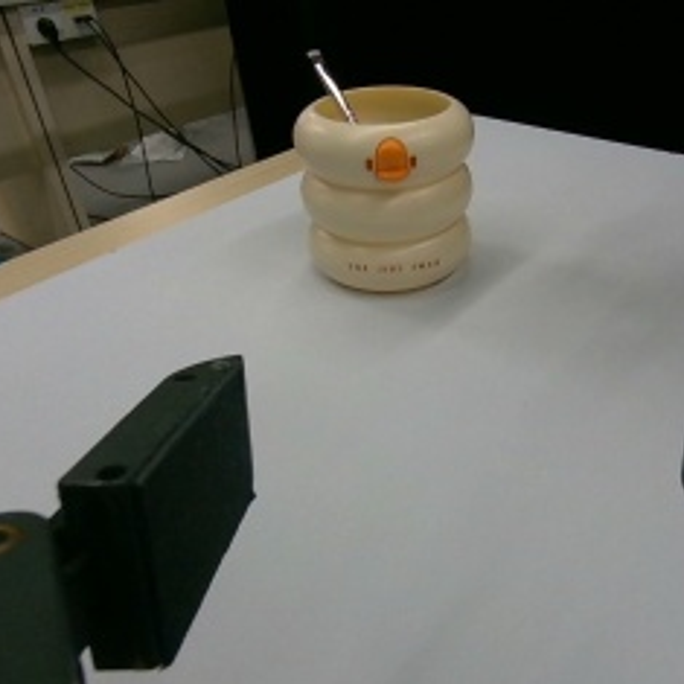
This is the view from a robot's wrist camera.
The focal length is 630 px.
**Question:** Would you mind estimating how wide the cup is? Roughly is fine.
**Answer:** It's about 4 inches across.

